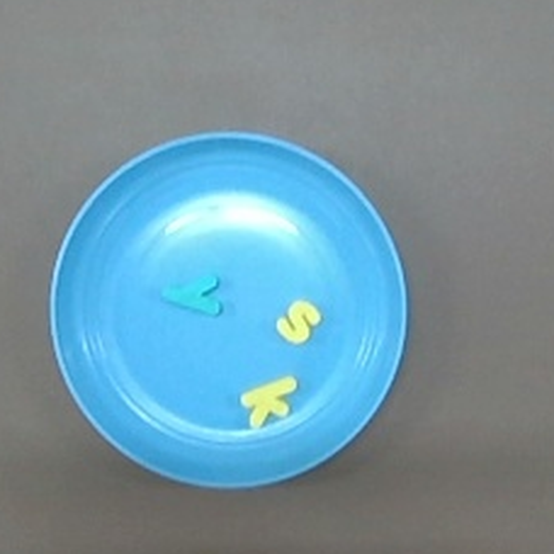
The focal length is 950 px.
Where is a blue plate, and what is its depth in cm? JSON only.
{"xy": [232, 285], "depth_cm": 54.1}
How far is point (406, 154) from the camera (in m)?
0.540
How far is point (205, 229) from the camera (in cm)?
53.9
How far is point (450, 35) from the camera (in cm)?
53.4
